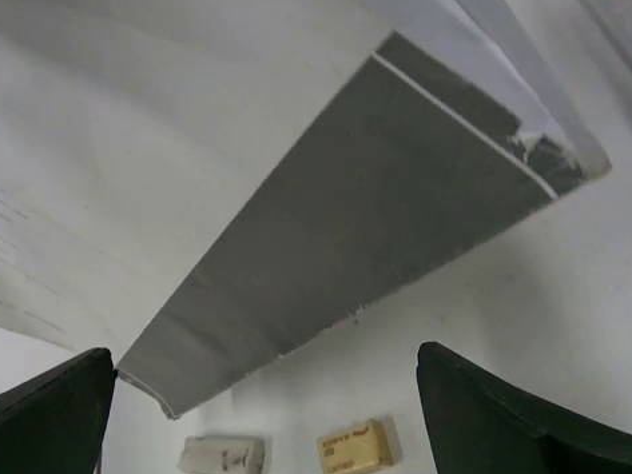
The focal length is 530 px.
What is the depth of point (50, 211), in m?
0.186
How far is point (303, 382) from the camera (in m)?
0.300
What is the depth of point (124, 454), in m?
0.368
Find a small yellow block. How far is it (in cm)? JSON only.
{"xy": [356, 451], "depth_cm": 25.4}
